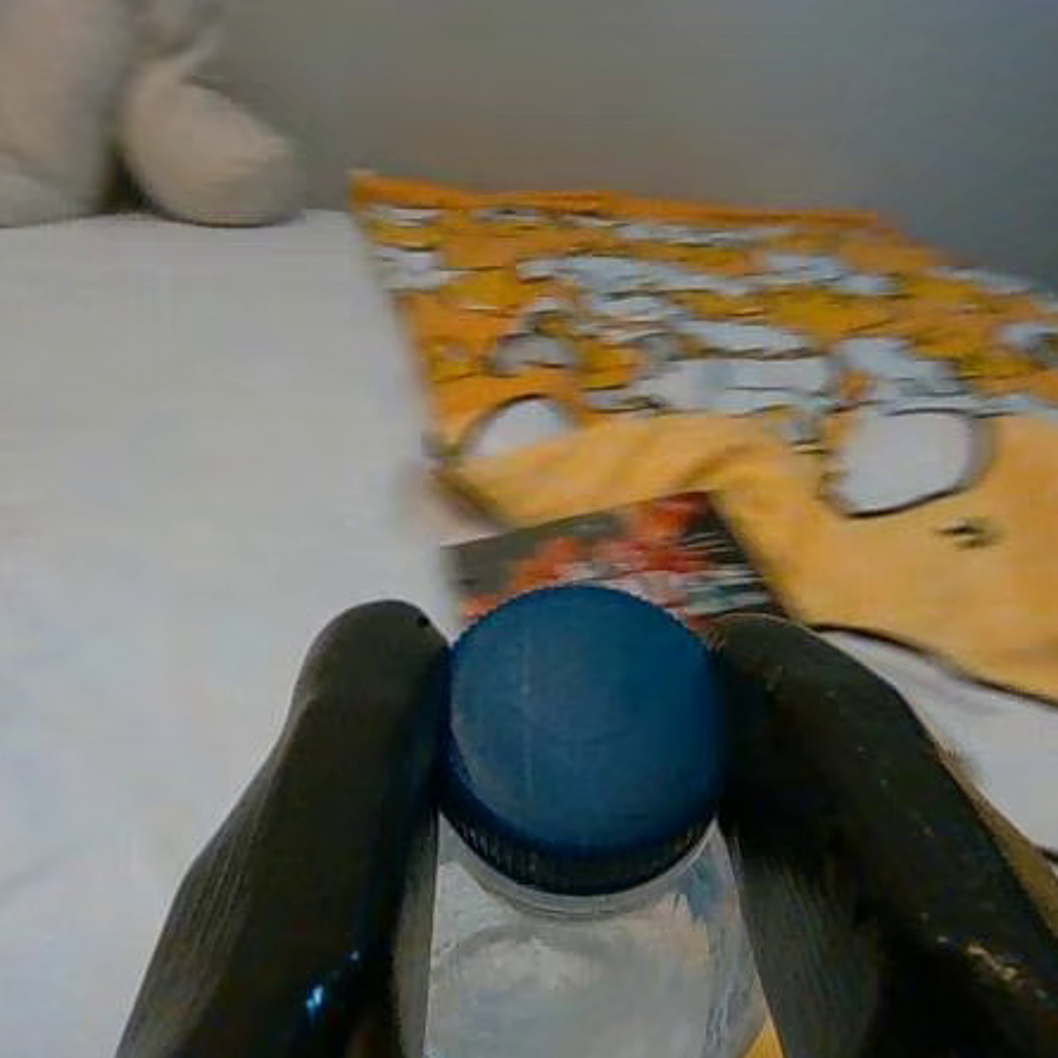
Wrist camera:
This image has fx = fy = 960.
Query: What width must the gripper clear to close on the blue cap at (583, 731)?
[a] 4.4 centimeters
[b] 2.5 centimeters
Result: [b]
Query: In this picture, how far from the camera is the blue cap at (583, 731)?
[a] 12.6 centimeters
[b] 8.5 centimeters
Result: [b]
